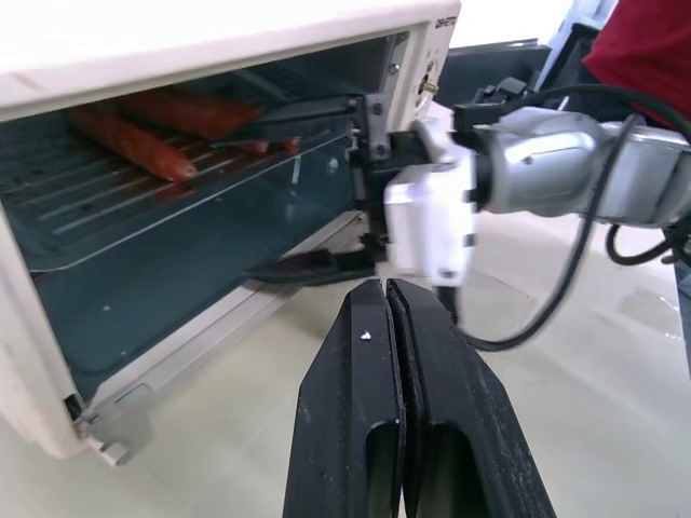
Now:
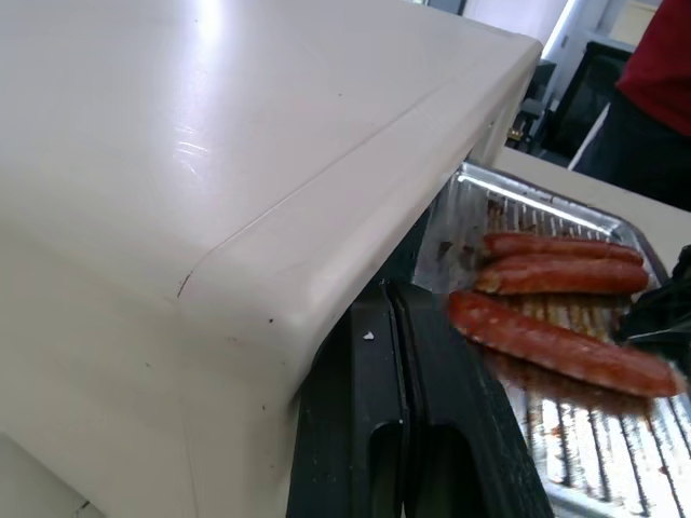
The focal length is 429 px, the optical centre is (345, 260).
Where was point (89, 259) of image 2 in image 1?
out of view
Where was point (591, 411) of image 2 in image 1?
hidden
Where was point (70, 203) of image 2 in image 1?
out of view
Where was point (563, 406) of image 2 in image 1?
hidden
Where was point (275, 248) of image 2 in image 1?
out of view
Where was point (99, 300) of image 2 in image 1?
out of view
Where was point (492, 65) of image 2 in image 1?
out of view
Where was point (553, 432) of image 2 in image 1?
hidden
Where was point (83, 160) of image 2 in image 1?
out of view
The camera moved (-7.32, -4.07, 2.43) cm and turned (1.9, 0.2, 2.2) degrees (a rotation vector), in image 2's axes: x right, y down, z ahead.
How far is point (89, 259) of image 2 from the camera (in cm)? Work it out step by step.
In image 1: out of view, so can't triangulate
Depth by eye ≈ 6.9 cm
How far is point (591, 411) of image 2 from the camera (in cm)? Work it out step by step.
In image 1: hidden, so can't triangulate
Depth by eye ≈ 16.8 cm
